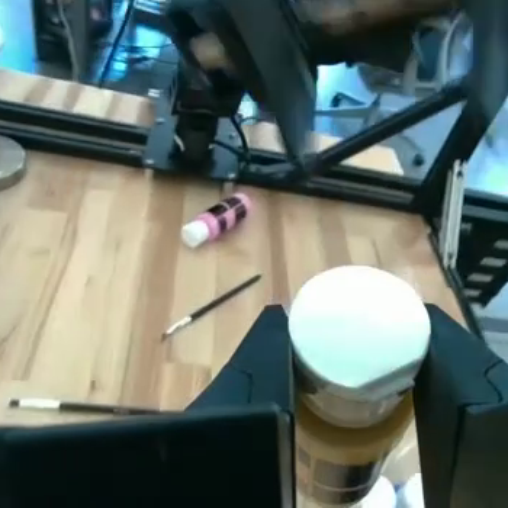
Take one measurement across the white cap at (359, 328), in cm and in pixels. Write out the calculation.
True span ~ 3.2 cm
Edge pixels: (347, 266), (378, 421)
Span in the image = sqrt((378 - 347)**2 + (421 - 266)**2) = 158 px
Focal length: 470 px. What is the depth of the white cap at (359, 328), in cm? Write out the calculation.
Depth = focal length * true span / span in the image = 470 * 3.2 / 158 = 9.5 cm
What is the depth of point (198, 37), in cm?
20.4
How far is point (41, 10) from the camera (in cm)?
206.4
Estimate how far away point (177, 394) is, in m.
0.427
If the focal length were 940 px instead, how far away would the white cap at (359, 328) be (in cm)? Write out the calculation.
Depth = focal length * true span / span in the image = 940 * 3.2 / 158 = 19.0 cm
